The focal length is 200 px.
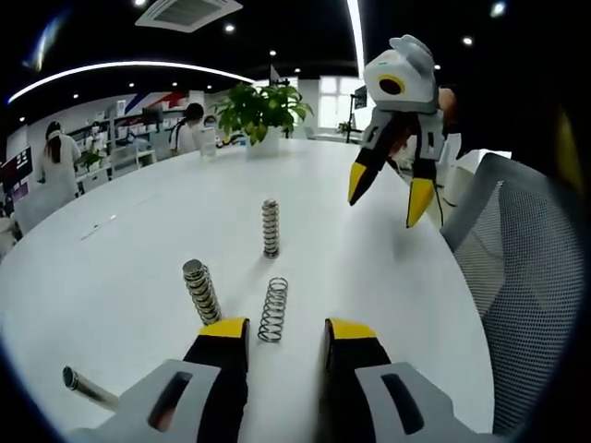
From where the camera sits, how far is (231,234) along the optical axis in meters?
0.233

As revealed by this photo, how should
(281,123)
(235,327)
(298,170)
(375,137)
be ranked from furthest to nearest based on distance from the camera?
(281,123) > (298,170) > (375,137) > (235,327)

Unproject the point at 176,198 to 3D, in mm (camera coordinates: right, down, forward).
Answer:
(-234, -62, 348)

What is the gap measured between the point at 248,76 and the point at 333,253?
6489mm

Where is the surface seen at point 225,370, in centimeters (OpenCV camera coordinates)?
(-2.6, 5.7, 6.0)

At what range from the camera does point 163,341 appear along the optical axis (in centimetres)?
10.1

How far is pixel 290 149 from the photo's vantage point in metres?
1.014

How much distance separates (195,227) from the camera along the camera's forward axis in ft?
0.808

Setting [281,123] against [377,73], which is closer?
[377,73]

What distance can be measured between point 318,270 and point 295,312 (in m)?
0.053

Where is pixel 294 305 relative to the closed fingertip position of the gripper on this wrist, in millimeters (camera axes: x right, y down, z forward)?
(-1, 2, 29)

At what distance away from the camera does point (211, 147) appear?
81.8cm

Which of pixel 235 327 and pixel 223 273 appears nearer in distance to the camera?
pixel 235 327

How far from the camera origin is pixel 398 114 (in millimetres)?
175

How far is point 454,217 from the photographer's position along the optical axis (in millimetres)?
236

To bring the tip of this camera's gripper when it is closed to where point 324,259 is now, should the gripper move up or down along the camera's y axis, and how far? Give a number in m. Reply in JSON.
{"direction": "up", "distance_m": 0.027}

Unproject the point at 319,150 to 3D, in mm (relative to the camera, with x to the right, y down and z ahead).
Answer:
(149, -420, 983)

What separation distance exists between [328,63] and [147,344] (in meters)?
5.688

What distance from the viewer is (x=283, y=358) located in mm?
104

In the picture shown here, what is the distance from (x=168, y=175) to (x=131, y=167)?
249.7 cm

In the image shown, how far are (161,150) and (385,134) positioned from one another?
3.217 m

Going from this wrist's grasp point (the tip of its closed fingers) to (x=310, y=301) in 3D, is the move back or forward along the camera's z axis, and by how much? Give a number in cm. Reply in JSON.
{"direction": "forward", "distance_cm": 3.3}

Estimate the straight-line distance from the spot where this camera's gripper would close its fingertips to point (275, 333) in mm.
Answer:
20

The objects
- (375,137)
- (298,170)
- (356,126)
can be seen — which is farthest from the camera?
(356,126)

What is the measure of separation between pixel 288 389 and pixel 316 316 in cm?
6.1

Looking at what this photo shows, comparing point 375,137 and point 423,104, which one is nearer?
point 423,104

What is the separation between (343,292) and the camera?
156mm
